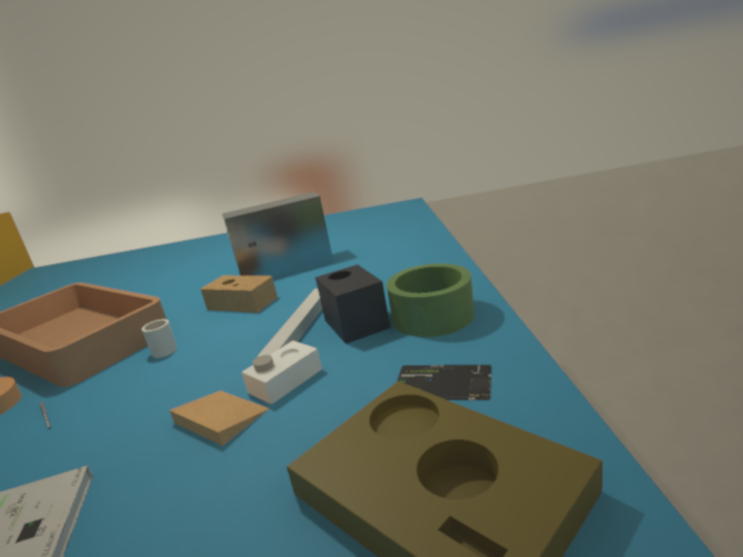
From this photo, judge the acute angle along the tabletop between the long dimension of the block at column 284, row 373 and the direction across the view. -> 49°.
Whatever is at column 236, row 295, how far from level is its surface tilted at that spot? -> 88°.
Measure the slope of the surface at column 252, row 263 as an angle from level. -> 90°.
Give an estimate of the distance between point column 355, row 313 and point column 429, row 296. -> 86 mm.
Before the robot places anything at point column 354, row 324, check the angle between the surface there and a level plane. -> 90°.
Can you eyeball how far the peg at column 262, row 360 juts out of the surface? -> 8 mm.
